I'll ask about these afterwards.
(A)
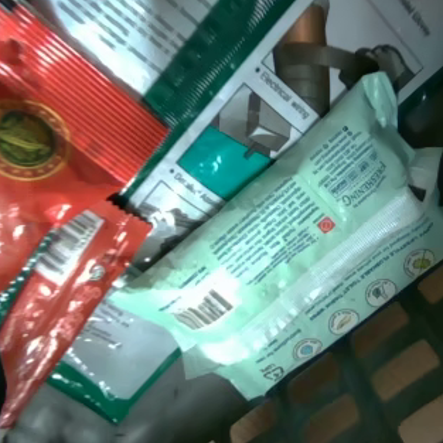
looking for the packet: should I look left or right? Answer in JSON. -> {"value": "right"}
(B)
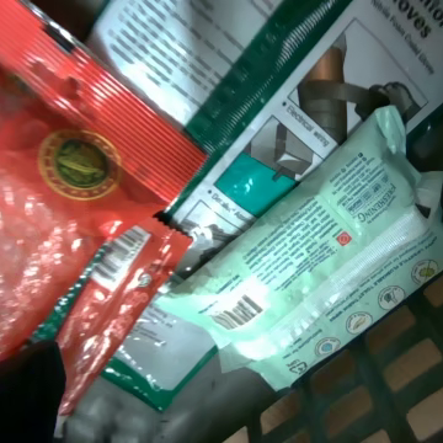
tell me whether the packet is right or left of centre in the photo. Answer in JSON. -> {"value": "right"}
